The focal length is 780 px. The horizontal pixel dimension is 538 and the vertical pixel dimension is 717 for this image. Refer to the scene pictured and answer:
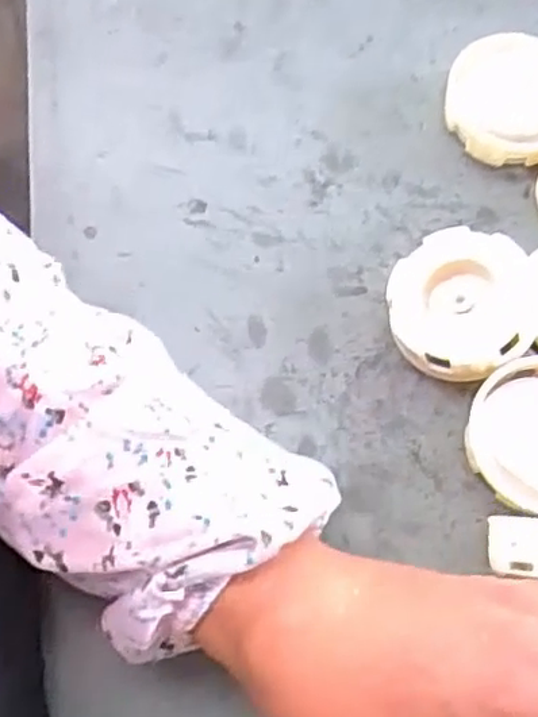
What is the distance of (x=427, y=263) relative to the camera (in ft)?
1.101

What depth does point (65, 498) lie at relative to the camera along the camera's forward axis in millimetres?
248

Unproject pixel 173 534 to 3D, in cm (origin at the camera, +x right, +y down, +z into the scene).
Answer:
(-2.9, 5.4, 24.2)

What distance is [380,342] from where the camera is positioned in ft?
1.129

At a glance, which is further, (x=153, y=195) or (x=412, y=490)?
(x=153, y=195)

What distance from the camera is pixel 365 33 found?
400 mm

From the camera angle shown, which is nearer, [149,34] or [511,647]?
[511,647]

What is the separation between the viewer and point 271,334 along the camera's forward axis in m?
0.342

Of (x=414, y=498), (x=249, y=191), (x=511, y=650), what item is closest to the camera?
(x=511, y=650)

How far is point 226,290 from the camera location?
350 mm

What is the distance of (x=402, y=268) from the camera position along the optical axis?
33.7 cm

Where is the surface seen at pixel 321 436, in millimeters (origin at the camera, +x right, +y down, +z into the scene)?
(22, 33, 331)

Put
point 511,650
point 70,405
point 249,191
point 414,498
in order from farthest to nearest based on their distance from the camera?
point 249,191 → point 414,498 → point 70,405 → point 511,650

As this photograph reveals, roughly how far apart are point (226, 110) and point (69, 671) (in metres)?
0.257

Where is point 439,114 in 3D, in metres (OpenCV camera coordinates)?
(0.084, -0.120, 0.382)

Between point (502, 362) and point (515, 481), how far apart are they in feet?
0.160

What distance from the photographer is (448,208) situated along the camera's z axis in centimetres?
36.9

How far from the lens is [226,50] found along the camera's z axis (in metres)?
0.395

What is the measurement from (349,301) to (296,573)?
0.477 ft

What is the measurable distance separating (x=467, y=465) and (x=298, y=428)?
7.3 centimetres

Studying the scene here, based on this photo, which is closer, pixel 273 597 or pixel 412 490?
pixel 273 597

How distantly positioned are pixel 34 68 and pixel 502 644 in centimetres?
33.4
